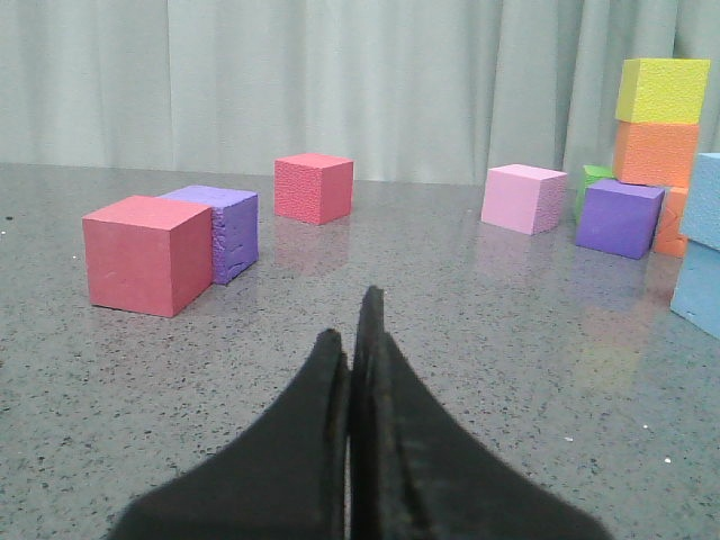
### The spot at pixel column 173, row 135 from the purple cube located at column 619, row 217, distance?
574 millimetres

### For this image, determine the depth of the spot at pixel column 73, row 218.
552 millimetres

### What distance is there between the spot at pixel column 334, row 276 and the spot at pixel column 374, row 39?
418 millimetres

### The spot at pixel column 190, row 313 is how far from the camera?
371 millimetres

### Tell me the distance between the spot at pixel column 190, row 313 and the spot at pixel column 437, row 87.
516 millimetres

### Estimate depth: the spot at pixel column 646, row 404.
301 millimetres

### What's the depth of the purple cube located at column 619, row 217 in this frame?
526 millimetres

